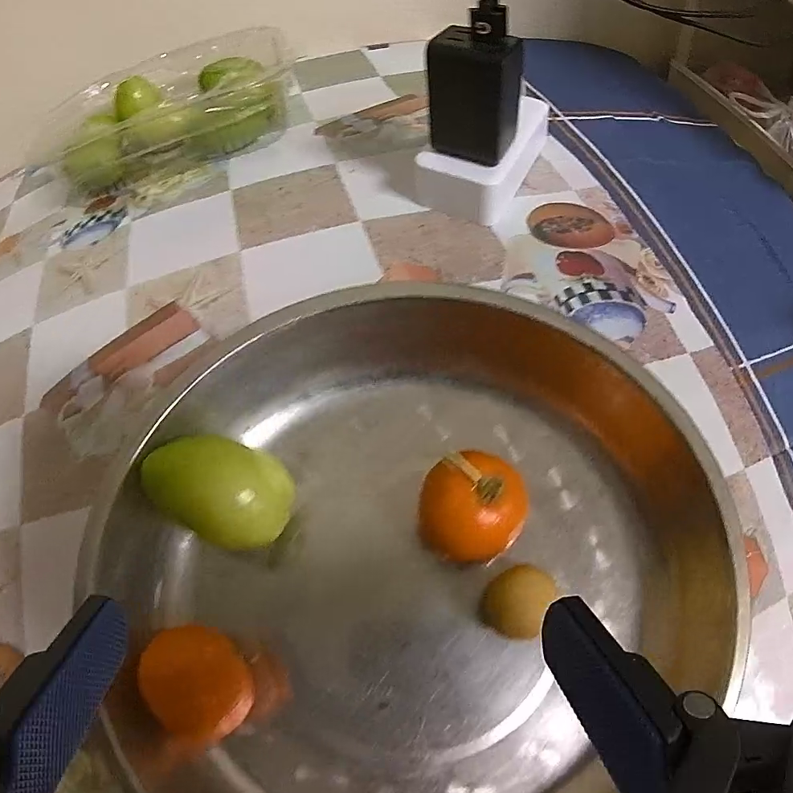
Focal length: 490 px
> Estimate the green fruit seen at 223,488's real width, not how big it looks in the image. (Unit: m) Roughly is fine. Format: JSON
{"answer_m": 0.03}
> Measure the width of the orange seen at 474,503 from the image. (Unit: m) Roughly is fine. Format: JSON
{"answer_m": 0.04}
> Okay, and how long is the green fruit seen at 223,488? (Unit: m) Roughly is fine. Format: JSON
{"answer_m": 0.06}
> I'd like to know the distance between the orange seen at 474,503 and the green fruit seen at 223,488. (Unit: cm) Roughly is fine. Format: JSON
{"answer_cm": 8}
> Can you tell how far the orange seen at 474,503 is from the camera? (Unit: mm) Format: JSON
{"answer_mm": 148}
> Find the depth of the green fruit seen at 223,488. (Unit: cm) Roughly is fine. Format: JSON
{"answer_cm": 16}
